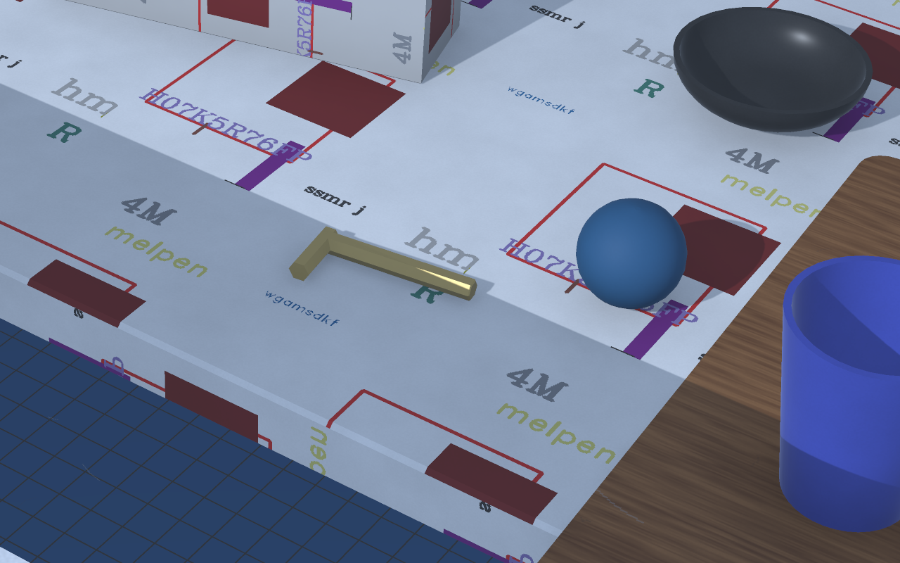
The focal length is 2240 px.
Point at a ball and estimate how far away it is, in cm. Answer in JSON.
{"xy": [631, 253], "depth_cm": 90.3}
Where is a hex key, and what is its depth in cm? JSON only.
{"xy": [381, 264], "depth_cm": 93.9}
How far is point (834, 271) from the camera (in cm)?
82.9
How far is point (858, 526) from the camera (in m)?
0.83
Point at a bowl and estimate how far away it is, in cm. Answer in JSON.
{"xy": [771, 68], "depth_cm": 108.3}
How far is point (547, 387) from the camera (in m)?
0.89
